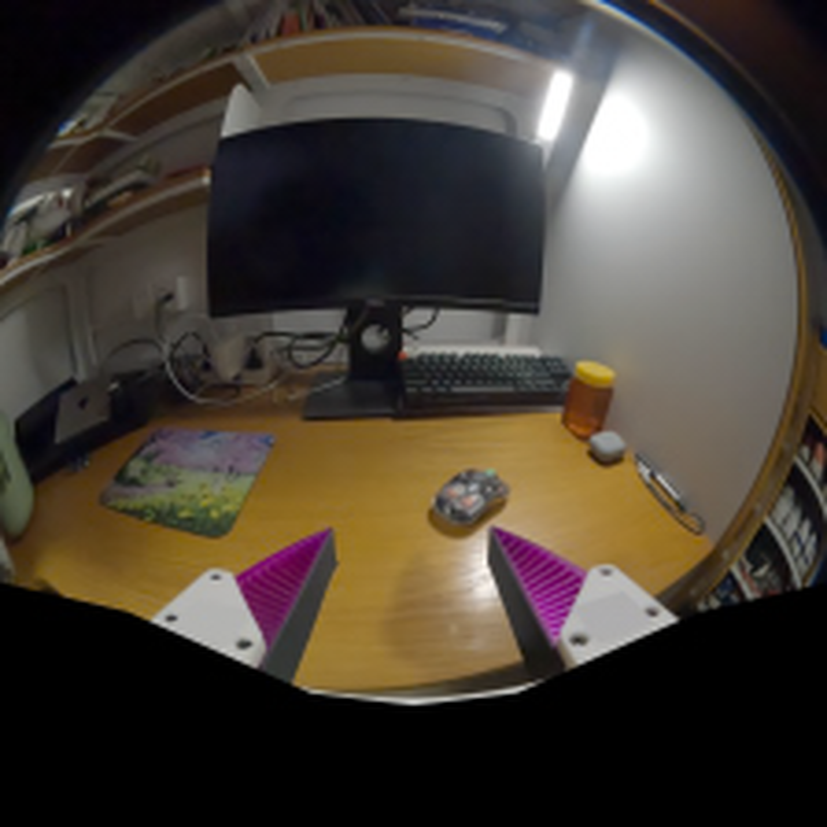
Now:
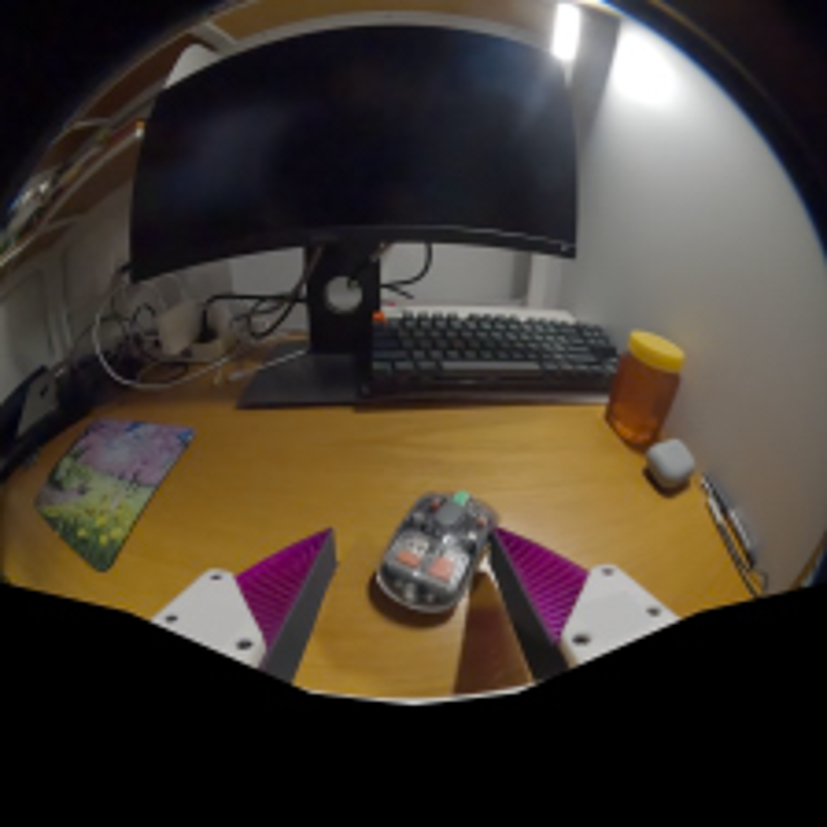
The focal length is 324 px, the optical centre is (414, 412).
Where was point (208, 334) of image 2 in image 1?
[256, 362]
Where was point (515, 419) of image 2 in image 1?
[499, 423]
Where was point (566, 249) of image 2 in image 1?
[533, 307]
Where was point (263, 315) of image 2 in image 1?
[305, 351]
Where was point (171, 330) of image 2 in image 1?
[229, 358]
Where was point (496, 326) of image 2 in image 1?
[484, 361]
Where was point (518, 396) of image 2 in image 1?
[501, 409]
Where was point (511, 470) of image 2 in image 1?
[500, 452]
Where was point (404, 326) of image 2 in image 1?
[421, 362]
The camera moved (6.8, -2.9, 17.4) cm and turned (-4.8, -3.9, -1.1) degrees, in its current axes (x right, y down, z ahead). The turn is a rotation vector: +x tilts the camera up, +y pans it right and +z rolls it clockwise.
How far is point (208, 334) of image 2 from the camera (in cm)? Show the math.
Match in image 1: (256, 362)
Lens distortion: too large to triangulate
Estimated depth ≈ 47.8 cm
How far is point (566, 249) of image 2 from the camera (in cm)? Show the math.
Match in image 1: (533, 307)
Lens distortion: too large to triangulate
Estimated depth ≈ 30.6 cm
